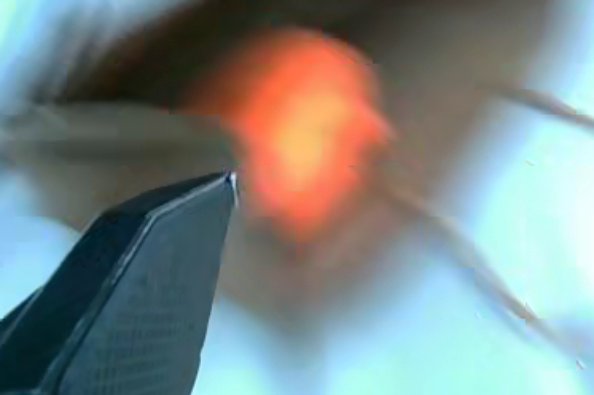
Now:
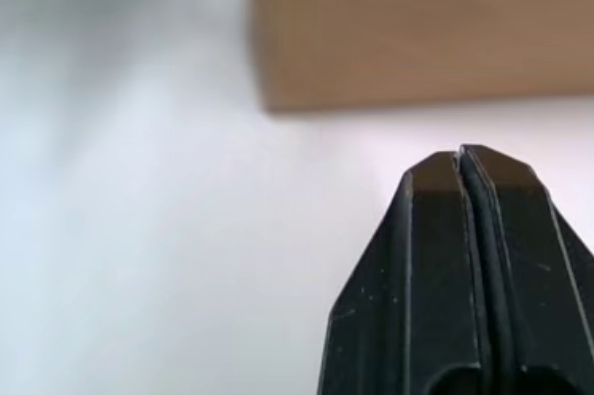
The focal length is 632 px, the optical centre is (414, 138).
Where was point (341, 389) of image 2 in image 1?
on the gripper
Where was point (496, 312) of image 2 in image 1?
on the gripper
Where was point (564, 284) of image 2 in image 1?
on the gripper
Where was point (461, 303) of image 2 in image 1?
on the gripper
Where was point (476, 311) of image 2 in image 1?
on the gripper
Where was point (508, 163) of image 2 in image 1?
on the gripper
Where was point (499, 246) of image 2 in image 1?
on the gripper
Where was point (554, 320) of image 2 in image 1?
on the gripper
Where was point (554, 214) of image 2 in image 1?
on the gripper
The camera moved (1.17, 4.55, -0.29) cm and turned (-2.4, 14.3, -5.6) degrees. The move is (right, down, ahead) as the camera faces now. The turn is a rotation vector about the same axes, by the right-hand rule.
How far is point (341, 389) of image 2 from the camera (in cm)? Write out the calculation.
In image 1: it moves with the camera, so can't triangulate
Depth by eye ≈ 5.7 cm
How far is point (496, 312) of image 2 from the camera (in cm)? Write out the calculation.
In image 1: it moves with the camera, so can't triangulate
Depth by eye ≈ 6.0 cm
